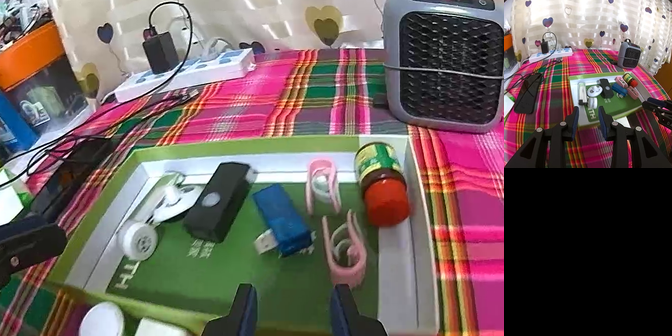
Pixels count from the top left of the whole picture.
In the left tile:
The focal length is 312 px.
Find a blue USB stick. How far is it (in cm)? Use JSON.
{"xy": [283, 220], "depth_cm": 19.6}
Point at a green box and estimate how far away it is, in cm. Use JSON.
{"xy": [242, 144], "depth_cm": 23.8}
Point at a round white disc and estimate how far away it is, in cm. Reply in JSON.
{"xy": [102, 329], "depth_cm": 14.2}
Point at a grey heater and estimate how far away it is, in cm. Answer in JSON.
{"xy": [447, 61], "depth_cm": 21.0}
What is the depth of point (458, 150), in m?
0.238
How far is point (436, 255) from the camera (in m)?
0.177
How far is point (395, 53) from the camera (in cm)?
22.7
